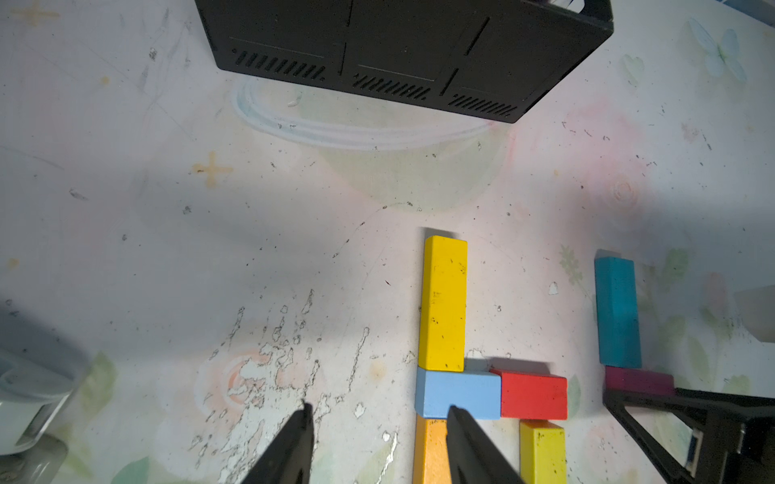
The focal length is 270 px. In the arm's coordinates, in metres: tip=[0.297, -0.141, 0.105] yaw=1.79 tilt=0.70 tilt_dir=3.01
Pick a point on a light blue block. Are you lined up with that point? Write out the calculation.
Light blue block: pixel (469, 390)
Spot straight below the gripper: (341, 358)
Error right in the picture: about 0.087 m
Error up in the picture: about -0.022 m
Picture right, in the arm's axes = (cos(yaw), sin(yaw)) = (cos(1.79), sin(1.79)) = (-0.217, 0.976)
Picture up, in the arm's axes = (-sin(yaw), cos(yaw)) = (-0.976, -0.217)
Move = error right * picture right + error up * picture up = 0.087 * (-0.217, 0.976) + (-0.022) * (-0.976, -0.217) = (0.003, 0.090) m
Target = tip + move = (0.297, -0.141) + (0.003, 0.090) = (0.300, -0.051) m
Distance to move = sqrt(0.003^2 + 0.090^2) = 0.090 m
Lined up (within 0.02 m)? 0.090 >= 0.02, so no
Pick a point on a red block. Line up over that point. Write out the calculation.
Red block: pixel (534, 395)
Spot straight below the gripper: (341, 358)
Error right in the picture: about 0.142 m
Error up in the picture: about -0.029 m
Picture right, in the arm's axes = (cos(yaw), sin(yaw)) = (cos(1.79), sin(1.79)) = (-0.217, 0.976)
Picture up, in the arm's axes = (-sin(yaw), cos(yaw)) = (-0.976, -0.217)
Move = error right * picture right + error up * picture up = 0.142 * (-0.217, 0.976) + (-0.029) * (-0.976, -0.217) = (-0.003, 0.145) m
Target = tip + move = (0.297, -0.141) + (-0.003, 0.145) = (0.294, 0.004) m
Distance to move = sqrt((-0.003)^2 + 0.145^2) = 0.145 m
Lined up before moving (within 0.02 m)? 0.145 >= 0.02, so no
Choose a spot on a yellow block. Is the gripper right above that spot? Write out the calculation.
Yellow block: pixel (442, 315)
Spot straight below the gripper: (341, 358)
Error right in the picture: about 0.068 m
Error up in the picture: about 0.027 m
Picture right, in the arm's axes = (cos(yaw), sin(yaw)) = (cos(1.79), sin(1.79)) = (-0.217, 0.976)
Picture up, in the arm's axes = (-sin(yaw), cos(yaw)) = (-0.976, -0.217)
Move = error right * picture right + error up * picture up = 0.068 * (-0.217, 0.976) + 0.027 * (-0.976, -0.217) = (-0.041, 0.061) m
Target = tip + move = (0.297, -0.141) + (-0.041, 0.061) = (0.256, -0.080) m
Distance to move = sqrt((-0.041)^2 + 0.061^2) = 0.073 m
Lined up (within 0.02 m)? 0.073 >= 0.02, so no
